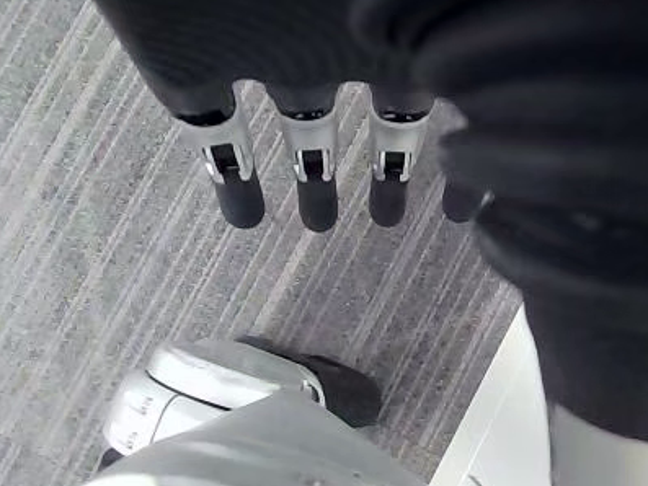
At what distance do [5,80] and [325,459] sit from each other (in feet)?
2.005

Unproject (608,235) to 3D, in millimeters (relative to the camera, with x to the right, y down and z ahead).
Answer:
(35, -1, 58)

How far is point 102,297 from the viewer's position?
0.561 meters

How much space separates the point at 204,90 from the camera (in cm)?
10.8

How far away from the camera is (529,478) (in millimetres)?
346

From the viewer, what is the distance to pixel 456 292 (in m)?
0.523

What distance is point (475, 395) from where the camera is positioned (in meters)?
0.514

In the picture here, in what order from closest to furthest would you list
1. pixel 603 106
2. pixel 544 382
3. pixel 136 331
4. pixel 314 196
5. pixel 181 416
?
1. pixel 603 106
2. pixel 544 382
3. pixel 314 196
4. pixel 181 416
5. pixel 136 331

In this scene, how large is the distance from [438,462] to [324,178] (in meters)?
0.425

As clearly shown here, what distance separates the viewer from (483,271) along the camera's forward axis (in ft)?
1.714

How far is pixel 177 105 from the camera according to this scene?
0.121 m

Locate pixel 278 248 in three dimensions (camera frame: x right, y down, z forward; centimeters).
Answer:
(-4.7, 0.7, 54.5)

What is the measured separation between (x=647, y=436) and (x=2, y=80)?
0.679 m

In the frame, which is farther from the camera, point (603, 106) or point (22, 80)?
point (22, 80)

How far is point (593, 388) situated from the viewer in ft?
0.206

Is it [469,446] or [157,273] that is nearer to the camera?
[469,446]

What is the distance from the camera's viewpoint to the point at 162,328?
0.552 m

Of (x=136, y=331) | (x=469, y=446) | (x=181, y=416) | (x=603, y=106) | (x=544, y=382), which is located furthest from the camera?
(x=136, y=331)

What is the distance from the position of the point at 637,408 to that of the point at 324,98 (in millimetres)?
121

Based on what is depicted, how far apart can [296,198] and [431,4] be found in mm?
493

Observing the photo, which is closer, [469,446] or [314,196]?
[314,196]

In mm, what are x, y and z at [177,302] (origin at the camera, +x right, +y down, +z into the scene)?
(-153, 64, 552)

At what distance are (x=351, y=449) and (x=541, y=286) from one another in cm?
11.1
